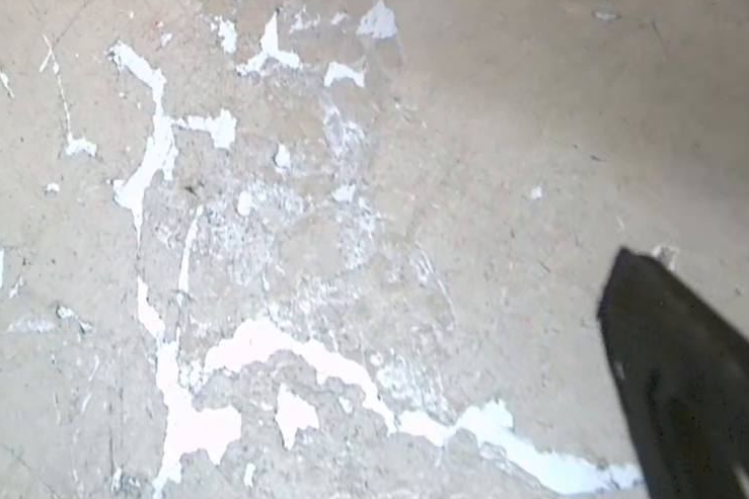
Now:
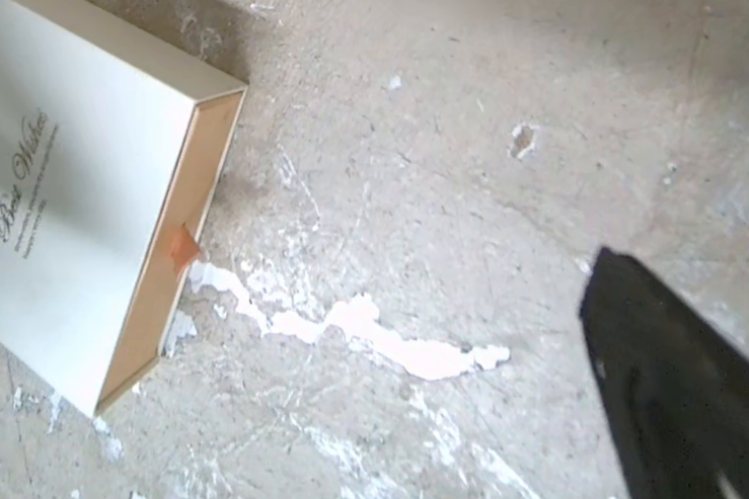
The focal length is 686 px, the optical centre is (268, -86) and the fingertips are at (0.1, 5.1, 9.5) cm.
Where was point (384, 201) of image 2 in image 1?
[522, 307]
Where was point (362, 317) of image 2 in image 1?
[495, 423]
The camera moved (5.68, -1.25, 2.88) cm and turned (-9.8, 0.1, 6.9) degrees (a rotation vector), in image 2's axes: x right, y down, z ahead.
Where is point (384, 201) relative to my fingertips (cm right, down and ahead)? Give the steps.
Match in image 1: (522, 307)
Lens distortion: small
Without the rotation = (522, 307) rotated by (9.8, -0.1, -6.9) degrees = (537, 134)
Shift in x = 537 − 384 = 153 px
Pixels from centre = 537 − 268 = 269 px
Depth = (focal length × move right − pixels from centre × move ahead) / shift = (686 × 5.68 − 269 × 2.88) / 153 = (3896.48 − 774.72) / 153 = 3121.76 / 153 = 20.4 cm
Right of the camera ≈ 3.5 cm
Down from the camera ≈ 8.0 cm
From the fingertips = (right, down, depth) − fingertips = (3.5, 8.0, 20.4) − (0.1, 5.1, 9.5) = (3.4, 2.9, 10.9) cm
Between the fingers? no
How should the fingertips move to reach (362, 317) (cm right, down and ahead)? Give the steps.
Match in image 1: (495, 423)
Lens distortion: small
Without the rotation = (495, 423) rotated by (9.8, -0.1, -6.9) degrees = (519, 234)
Shift in x = 519 − 362 = 157 px
Pixels from centre = 519 − 268 = 251 px
Depth = (focal length × move right − pixels from centre × move ahead) / shift = (686 × 5.68 − 251 × 2.88) / 157 = (3896.48 − 722.88) / 157 = 3173.6 / 157 = 20.2 cm
Right of the camera ≈ 2.8 cm
Down from the camera ≈ 11.1 cm
From the fingertips = (right, down, depth) − fingertips = (2.8, 11.1, 20.2) − (0.1, 5.1, 9.5) = (2.7, 6.0, 10.7) cm
Between the fingers? no
